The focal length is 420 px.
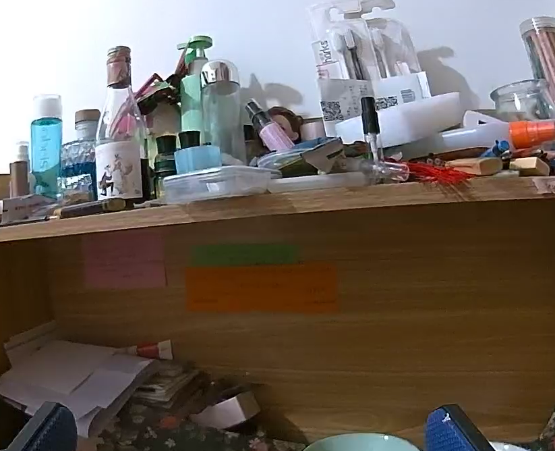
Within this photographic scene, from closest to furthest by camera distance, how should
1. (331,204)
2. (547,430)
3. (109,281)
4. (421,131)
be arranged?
(331,204), (421,131), (547,430), (109,281)

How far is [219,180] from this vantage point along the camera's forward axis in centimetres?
28.4

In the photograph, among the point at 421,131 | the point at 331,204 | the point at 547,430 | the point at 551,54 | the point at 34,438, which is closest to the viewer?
the point at 34,438

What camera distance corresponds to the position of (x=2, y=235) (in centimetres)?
37.0

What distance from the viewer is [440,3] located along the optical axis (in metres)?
0.463

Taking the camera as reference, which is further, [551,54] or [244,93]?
[244,93]

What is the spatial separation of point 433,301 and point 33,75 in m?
0.742

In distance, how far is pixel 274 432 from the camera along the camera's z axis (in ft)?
1.761

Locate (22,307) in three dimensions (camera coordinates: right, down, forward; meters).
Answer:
(-0.395, 0.115, 0.551)

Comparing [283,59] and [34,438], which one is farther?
[283,59]

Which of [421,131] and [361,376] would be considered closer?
[421,131]

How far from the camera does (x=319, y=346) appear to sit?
0.516 meters

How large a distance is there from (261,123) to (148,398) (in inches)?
13.59

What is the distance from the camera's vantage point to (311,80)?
0.515 metres

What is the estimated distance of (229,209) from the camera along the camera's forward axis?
0.989ft

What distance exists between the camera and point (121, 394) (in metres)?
0.424

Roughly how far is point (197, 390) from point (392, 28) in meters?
0.522

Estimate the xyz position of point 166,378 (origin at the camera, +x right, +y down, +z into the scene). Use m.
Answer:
(-0.142, 0.194, 0.496)

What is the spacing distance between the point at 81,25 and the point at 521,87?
0.649 m

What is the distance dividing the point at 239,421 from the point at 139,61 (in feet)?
1.731

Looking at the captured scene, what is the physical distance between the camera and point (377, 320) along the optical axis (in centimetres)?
49.6

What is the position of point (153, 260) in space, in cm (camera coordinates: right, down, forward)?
(-17.5, 4.7, 57.0)

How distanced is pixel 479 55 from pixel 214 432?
574mm
